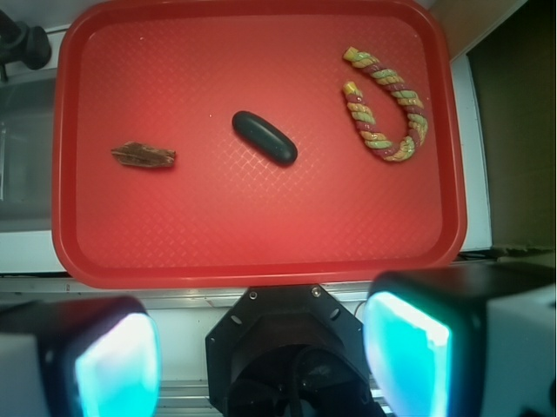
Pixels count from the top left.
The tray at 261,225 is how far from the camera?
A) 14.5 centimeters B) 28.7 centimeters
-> B)
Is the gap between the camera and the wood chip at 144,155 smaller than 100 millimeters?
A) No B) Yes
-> A)
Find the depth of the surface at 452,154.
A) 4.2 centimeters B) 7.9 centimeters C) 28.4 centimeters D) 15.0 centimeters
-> C)
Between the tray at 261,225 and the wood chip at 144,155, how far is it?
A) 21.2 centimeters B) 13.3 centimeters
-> B)
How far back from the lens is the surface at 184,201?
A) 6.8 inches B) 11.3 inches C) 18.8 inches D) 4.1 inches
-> B)
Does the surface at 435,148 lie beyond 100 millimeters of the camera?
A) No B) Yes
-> B)
